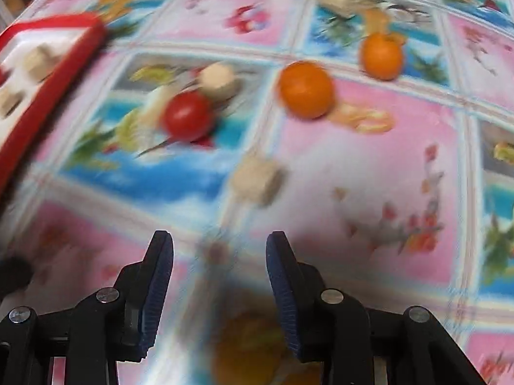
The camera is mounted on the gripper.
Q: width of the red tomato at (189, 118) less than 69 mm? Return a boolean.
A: True
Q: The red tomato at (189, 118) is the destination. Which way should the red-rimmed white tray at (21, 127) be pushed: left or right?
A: right
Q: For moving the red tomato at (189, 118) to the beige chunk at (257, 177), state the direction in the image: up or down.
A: down
